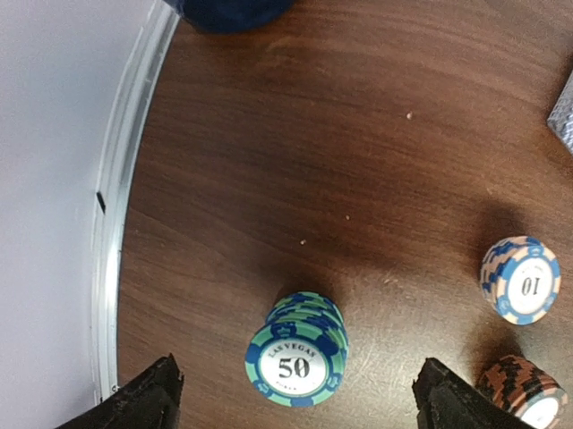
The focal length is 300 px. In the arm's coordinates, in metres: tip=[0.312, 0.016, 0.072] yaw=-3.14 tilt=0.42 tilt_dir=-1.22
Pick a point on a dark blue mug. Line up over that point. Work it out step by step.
Dark blue mug: at (209, 15)
Going straight down, the gripper lands at: (303, 358)
Error right in the image ≈ -0.053 m
Error up in the image ≈ 0.161 m
Image right, in the arm's axes = (cos(yaw), sin(yaw)) = (cos(-3.14), sin(-3.14)) = (-1.000, -0.002)
Image up, in the arm's axes = (-sin(yaw), cos(yaw)) = (0.002, -1.000)
Move = error right · image right + error up · image up = -0.053 · (-1.000, -0.002) + 0.161 · (0.002, -1.000) = (0.053, -0.161) m
Target = tip + move = (0.312, 0.016) + (0.053, -0.161) = (0.365, -0.145) m
Distance to move = √(0.053² + (-0.161)²) = 0.169 m
Lined up before moving (within 0.02 m)? 0.169 ≥ 0.02, so no
